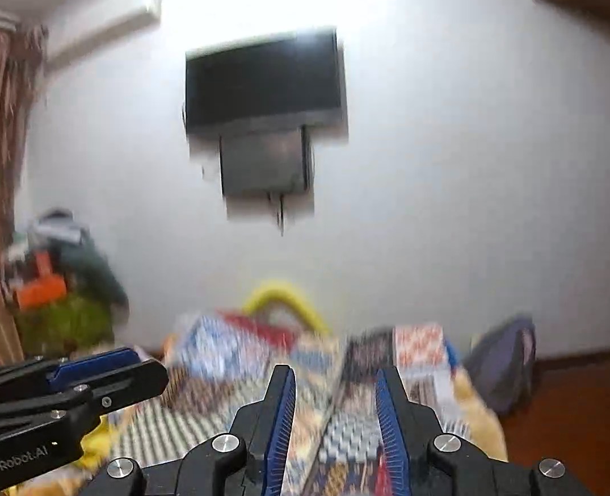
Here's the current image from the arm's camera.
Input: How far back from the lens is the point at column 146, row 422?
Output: 2.0 feet
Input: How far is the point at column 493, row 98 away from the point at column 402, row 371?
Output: 4.3 feet
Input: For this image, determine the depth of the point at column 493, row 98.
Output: 4.5 feet
